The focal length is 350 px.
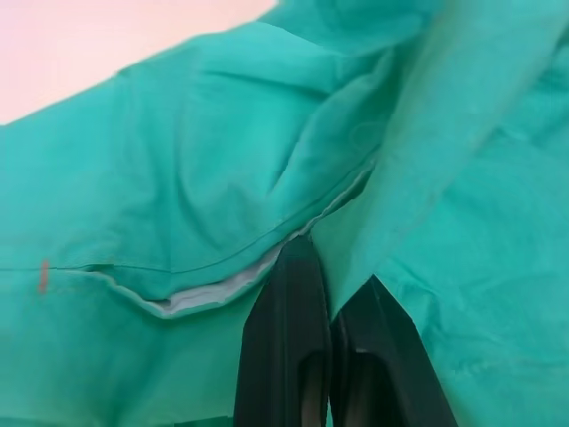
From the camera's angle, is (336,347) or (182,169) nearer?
(336,347)

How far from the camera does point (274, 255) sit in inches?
3.91

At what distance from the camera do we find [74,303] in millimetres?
101

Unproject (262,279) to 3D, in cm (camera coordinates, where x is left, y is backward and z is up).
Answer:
(0.6, -9.8, -1.8)

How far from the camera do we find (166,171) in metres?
0.113

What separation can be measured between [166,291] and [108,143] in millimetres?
59

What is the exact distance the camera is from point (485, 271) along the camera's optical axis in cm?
10.0

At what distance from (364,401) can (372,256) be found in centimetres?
2.6

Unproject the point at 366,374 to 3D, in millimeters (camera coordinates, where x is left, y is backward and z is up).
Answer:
(-14, -61, -28)

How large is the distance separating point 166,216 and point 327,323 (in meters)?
0.068

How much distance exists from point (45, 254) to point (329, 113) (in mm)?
96

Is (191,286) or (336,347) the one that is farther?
(191,286)

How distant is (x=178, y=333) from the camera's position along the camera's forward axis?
3.91 inches

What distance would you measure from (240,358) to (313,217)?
0.154 feet

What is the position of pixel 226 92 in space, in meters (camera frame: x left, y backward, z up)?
(0.020, -0.117, 0.041)

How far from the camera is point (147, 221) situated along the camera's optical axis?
110 millimetres

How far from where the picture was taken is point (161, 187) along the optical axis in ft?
0.369

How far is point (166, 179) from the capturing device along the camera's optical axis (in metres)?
0.113

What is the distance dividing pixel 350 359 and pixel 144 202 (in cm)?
8.2

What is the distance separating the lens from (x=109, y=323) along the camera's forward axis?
100mm

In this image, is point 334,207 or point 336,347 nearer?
point 336,347
